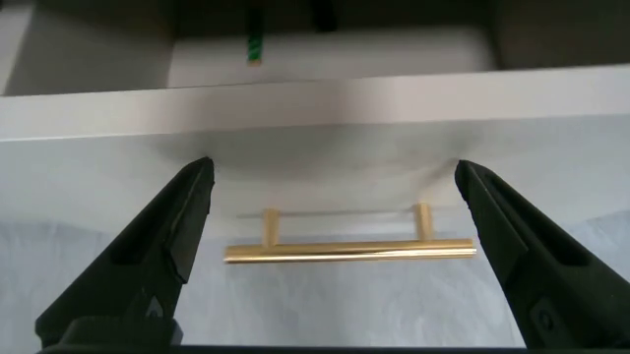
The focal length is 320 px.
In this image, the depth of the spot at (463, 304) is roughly 24in.
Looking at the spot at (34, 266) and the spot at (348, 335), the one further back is the spot at (34, 266).
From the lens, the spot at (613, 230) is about 25in away.
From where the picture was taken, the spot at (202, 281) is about 25in away.
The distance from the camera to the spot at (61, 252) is 27in.
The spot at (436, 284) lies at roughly 24in from the camera.
